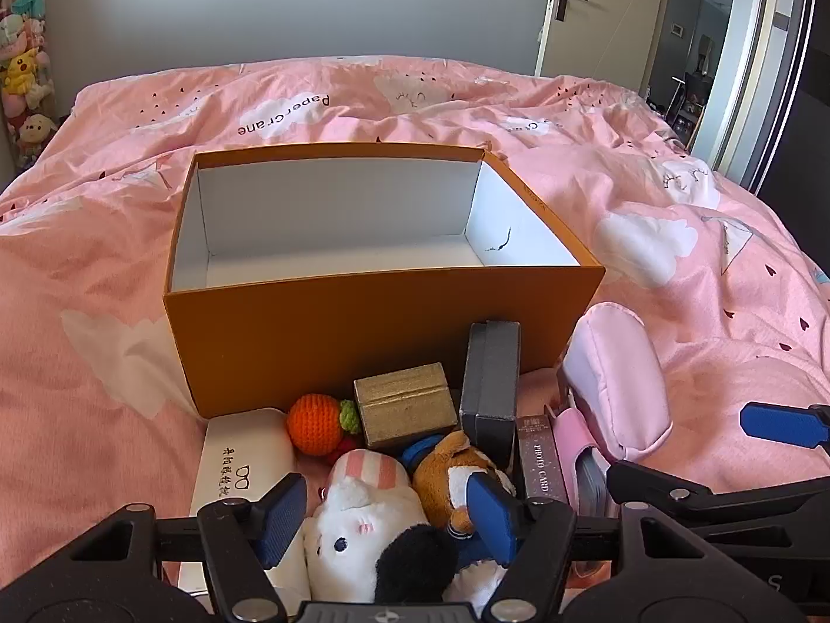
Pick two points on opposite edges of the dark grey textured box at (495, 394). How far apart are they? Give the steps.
Actual size ≈ 3.3 cm
Opposite edges: (462, 392), (515, 396)
Size in the image = √((515 − 462)² + (396 − 392)²) = 53 px
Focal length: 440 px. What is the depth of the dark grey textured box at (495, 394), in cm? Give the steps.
Distance = focal length × actual size ÷ size in the image = 440 × 3.3 ÷ 53 = 27.4 cm
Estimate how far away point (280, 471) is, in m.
0.259
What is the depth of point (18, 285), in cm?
23.7
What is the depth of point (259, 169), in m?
0.372
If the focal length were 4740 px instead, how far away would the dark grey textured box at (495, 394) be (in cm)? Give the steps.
Distance = focal length × actual size ÷ size in the image = 4740 × 3.3 ÷ 53 = 295.1 cm
